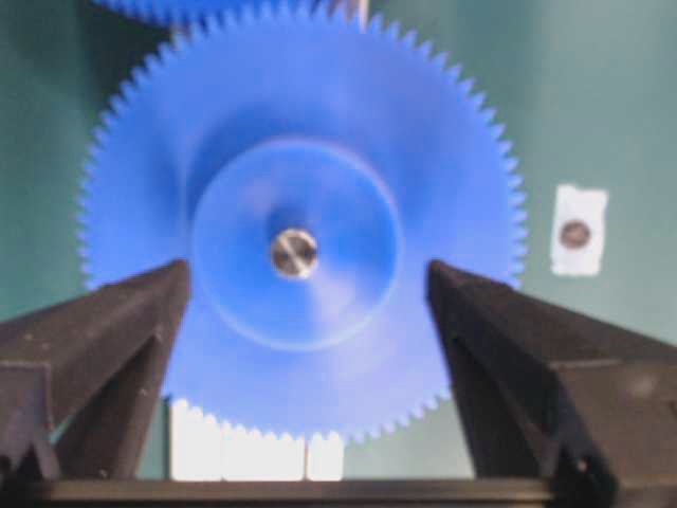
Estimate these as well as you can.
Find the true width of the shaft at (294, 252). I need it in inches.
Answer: About 0.4 inches
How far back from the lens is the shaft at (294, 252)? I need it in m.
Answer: About 0.159 meters
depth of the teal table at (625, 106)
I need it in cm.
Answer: About 23.3 centimeters
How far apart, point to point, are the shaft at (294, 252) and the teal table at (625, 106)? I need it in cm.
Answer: About 14.3 centimeters
